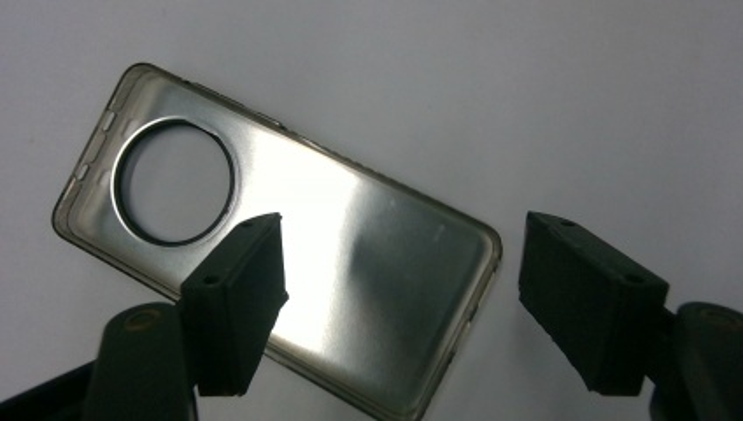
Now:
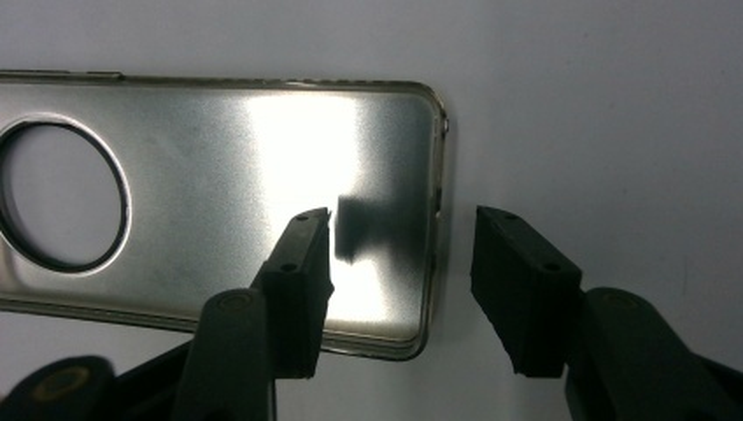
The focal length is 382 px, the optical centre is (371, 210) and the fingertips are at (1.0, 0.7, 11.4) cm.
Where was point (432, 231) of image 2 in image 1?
[456, 335]
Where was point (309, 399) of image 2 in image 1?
out of view
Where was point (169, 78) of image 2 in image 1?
[316, 143]
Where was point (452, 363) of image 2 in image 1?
out of view
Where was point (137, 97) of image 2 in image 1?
[285, 144]
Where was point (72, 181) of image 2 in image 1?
[192, 175]
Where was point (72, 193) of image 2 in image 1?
[186, 184]
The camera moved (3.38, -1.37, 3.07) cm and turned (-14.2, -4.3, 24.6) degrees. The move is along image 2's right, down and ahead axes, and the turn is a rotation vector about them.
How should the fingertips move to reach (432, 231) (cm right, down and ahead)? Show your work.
In image 1: (456, 335)
Lens distortion: small
Without the rotation = (456, 335) rotated by (14.2, 4.3, -24.6) degrees = (507, 189)
Parallax in x = 507 - 432 = 75 px
Pixels from centre = 507 - 371 = 136 px
Depth = (focal length * move right - pixels from centre * move ahead) / parallax = (382 * 3.38 - 136 * 3.07) / 75 = (1291.16 - 417.52) / 75 = 873.64 / 75 = 11.6 cm
Right of the camera = (x - centre x) * depth / focal length = (432 - 371) * 11.6 / 382 = 1.9 cm
Down from the camera = (y - centre y) * depth / focal length = (231 - 210) * 11.6 / 382 = 0.6 cm
From the fingertips = (right, down, depth) - fingertips = (1.9, 0.6, 11.6) - (1.0, 0.7, 11.4) = (0.9, -0.1, 0.2) cm
Would closing now pinch that exact spot? yes
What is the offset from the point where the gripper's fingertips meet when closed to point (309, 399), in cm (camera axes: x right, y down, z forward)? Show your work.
In image 1: out of view, so can't triangulate
Depth ≈ 13.3 cm
Right of the camera = (x - centre x) * depth / focal length = (309 - 371) * 13.3 / 382 = -2.2 cm
Down from the camera = (y - centre y) * depth / focal length = (399 - 210) * 13.3 / 382 = 6.6 cm
From the fingertips = (right, down, depth) - fingertips = (-2.2, 6.6, 13.3) - (1.0, 0.7, 11.4) = (-3.2, 5.9, 1.9) cm
Would closing now pinch that exact spot? no
